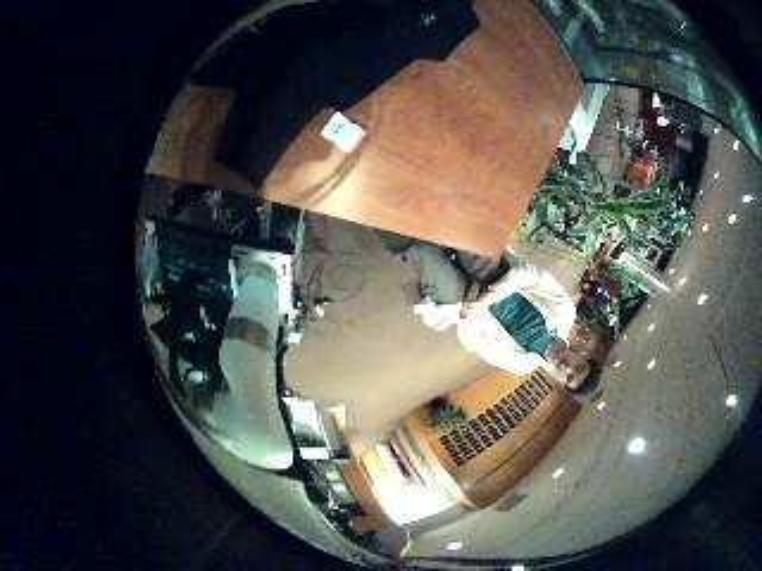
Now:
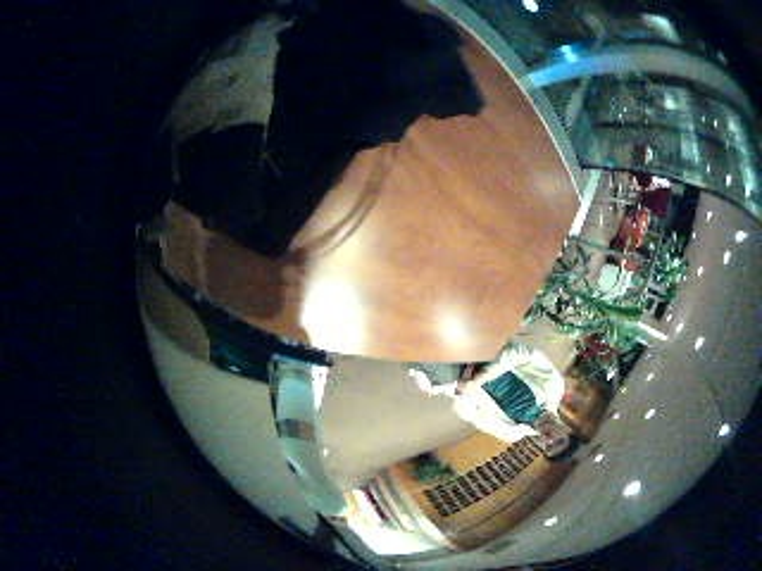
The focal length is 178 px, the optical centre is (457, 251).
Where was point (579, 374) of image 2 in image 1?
[582, 319]
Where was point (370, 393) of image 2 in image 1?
[378, 337]
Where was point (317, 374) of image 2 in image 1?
[283, 270]
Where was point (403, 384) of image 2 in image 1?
[412, 325]
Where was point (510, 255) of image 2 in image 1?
[507, 106]
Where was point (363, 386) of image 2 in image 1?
[370, 329]
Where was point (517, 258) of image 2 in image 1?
[516, 113]
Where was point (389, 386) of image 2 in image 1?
[396, 327]
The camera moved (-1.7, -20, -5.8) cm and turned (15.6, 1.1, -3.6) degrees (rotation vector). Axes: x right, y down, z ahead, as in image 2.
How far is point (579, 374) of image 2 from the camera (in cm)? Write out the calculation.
In image 1: (582, 319)
Lens distortion: too large to triangulate
Depth ~ 495.3 cm
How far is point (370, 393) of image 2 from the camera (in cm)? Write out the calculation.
In image 1: (378, 337)
Lens distortion: too large to triangulate
Depth ~ 125.0 cm
